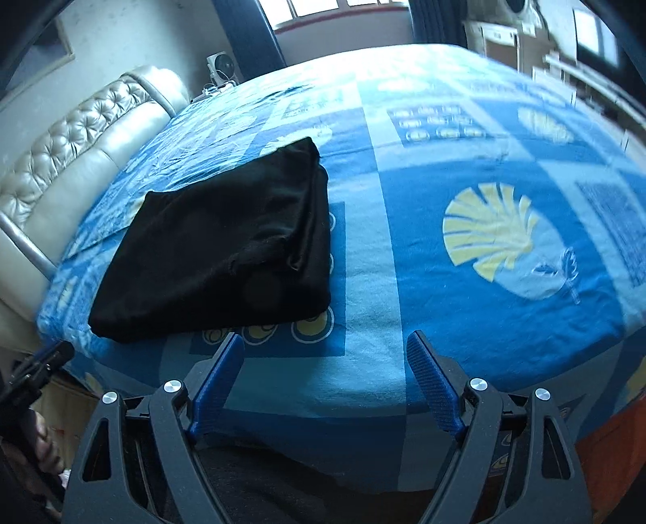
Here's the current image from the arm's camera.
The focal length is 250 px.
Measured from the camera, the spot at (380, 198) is 24 cm away.
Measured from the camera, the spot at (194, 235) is 21 cm away.
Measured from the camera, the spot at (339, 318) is 18 cm away.
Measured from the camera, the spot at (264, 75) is 109 cm away.
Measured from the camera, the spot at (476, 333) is 14 cm away.
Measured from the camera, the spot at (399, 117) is 33 cm away.
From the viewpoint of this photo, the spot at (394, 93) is 41 cm away.
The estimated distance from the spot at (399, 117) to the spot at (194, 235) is 35 cm.
